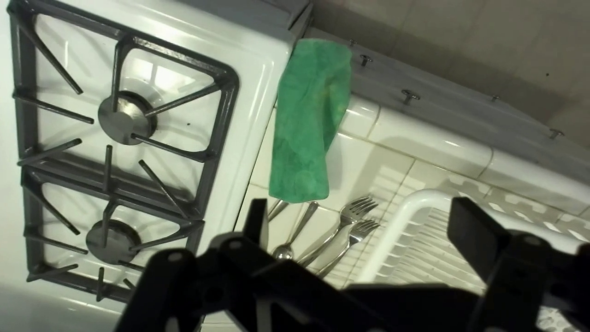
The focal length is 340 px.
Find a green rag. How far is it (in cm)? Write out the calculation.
Pixel: (314, 85)
Edge pixels: (304, 201), (318, 40)
Size in the image = sqrt((318 - 304)**2 + (201 - 40)**2) = 162 px
Real size ~ 19.4 cm
Distance from the camera = focal length * real size / size in the image = 340 * 19.4 / 162 = 40.7 cm
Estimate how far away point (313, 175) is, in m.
0.419
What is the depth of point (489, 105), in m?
0.917
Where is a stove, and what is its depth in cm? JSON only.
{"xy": [144, 96], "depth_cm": 44.6}
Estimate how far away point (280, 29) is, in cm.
40.9
